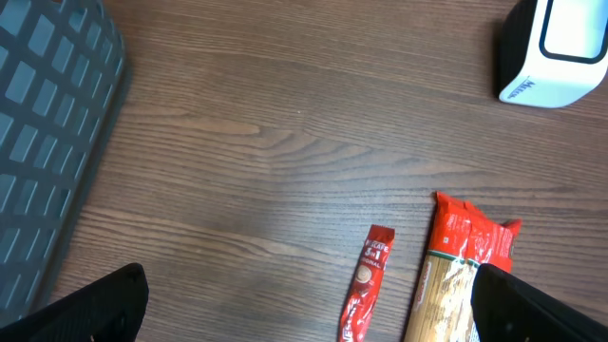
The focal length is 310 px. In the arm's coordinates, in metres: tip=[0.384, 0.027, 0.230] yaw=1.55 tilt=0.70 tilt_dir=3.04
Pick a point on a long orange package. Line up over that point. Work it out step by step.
Long orange package: at (355, 319)
Going straight down, the gripper lands at: (289, 259)
Offset right in the image ≈ 0.066 m
Offset up in the image ≈ -0.058 m
Image right, in the arm's axes = (cos(yaw), sin(yaw)) = (cos(1.55), sin(1.55)) = (0.021, 1.000)
Image up, in the arm's axes = (-sin(yaw), cos(yaw)) = (-1.000, 0.021)
Move = offset right × image right + offset up × image up = 0.066 × (0.021, 1.000) + (-0.058) × (-1.000, 0.021) = (0.059, 0.065) m
Target = tip + move = (0.384, 0.027) + (0.059, 0.065) = (0.443, 0.092) m
Distance to move = √(0.059² + 0.065²) = 0.088 m
Lined up to begin with (within 0.02 m)? 0.088 ≥ 0.02, so no
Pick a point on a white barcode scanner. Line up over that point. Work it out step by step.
White barcode scanner: at (554, 42)
Going straight down, the gripper lands at: (289, 259)
Offset right in the image ≈ 0.270 m
Offset up in the image ≈ 0.222 m
Image right, in the arm's axes = (cos(yaw), sin(yaw)) = (cos(1.55), sin(1.55)) = (0.021, 1.000)
Image up, in the arm's axes = (-sin(yaw), cos(yaw)) = (-1.000, 0.021)
Move = offset right × image right + offset up × image up = 0.270 × (0.021, 1.000) + 0.222 × (-1.000, 0.021) = (-0.216, 0.275) m
Target = tip + move = (0.384, 0.027) + (-0.216, 0.275) = (0.168, 0.302) m
Distance to move = √((-0.216)² + 0.275²) = 0.350 m
Lined up to begin with (within 0.02 m)? 0.350 ≥ 0.02, so no
